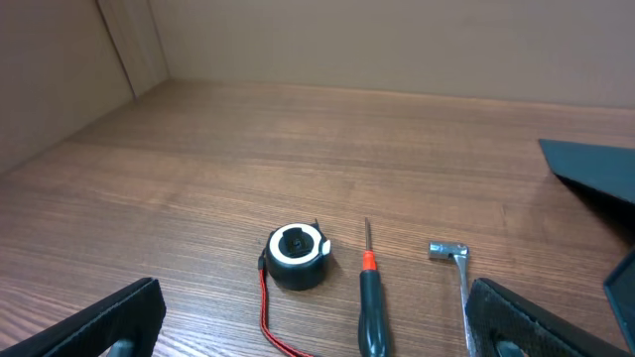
Question: which way to nudge the arm for the screwdriver near [373, 337], left or right
Use a full sentence.
Answer: The side of the gripper that the screwdriver near [373, 337] is on is the right.

Question: How much do the fingers need to go left or right to get in line with the round black tape reel near [299, 246]? Use a full sentence.
Answer: Relative to the jaws, the side-to-side position of the round black tape reel near [299, 246] is 1.6 centimeters to the left.

Question: After going 10 centimeters forward, am I still short of the round black tape reel near [299, 246]? (yes/no)
Answer: Yes.

Question: Please estimate how far the screwdriver near [373, 337] lies ahead of the gripper tips along its pointing axis. Use a full sentence.
Answer: For the fingertips to be even with the screwdriver near [373, 337], the arm must advance 8.0 centimeters.

